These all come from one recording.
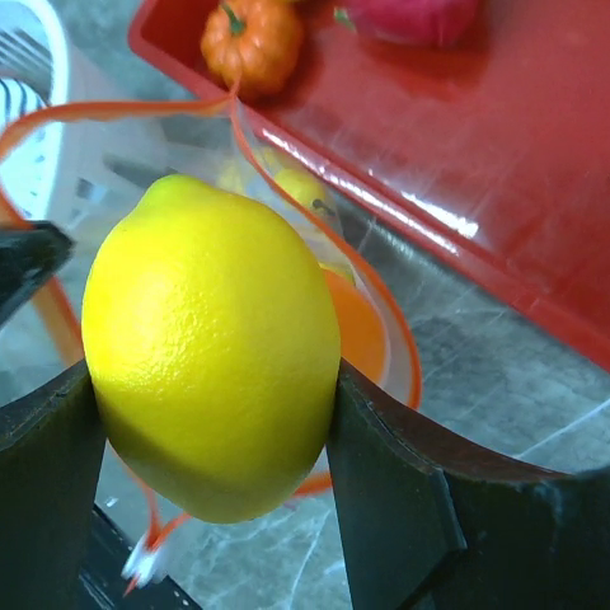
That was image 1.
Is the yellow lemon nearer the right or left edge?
left
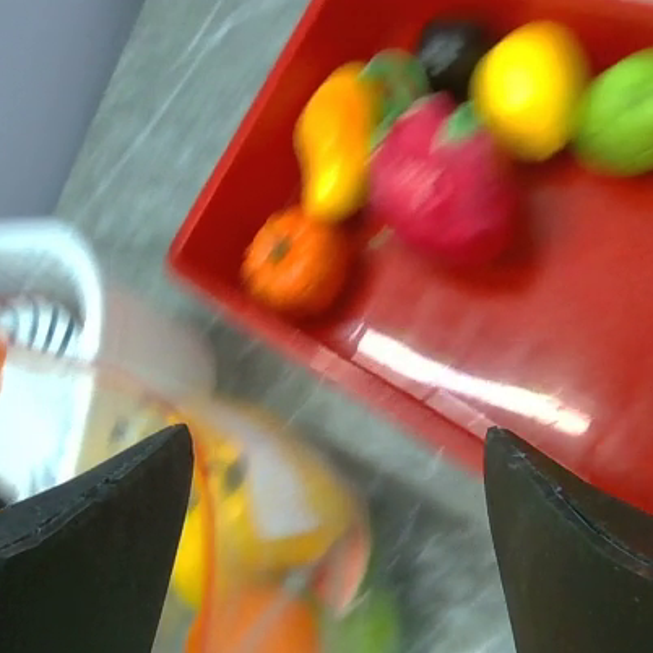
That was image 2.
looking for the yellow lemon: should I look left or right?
right
